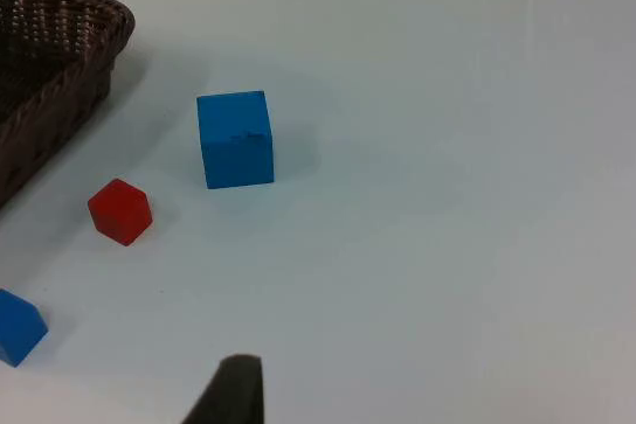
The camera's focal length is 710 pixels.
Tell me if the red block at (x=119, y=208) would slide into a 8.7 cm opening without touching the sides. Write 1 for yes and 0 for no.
1
